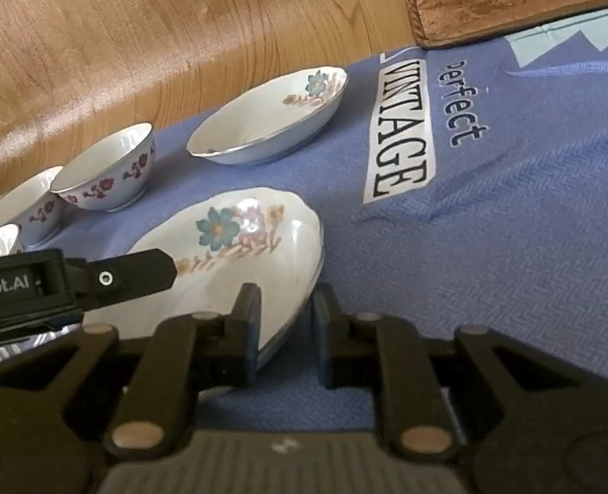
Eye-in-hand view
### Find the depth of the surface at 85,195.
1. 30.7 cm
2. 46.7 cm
1

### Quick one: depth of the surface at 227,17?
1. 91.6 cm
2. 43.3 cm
2

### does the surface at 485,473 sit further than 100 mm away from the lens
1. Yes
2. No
2

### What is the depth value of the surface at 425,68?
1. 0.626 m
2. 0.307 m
2

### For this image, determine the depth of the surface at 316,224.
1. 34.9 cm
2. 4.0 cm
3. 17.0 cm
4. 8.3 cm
3

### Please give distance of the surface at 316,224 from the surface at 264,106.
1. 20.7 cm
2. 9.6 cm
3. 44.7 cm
1

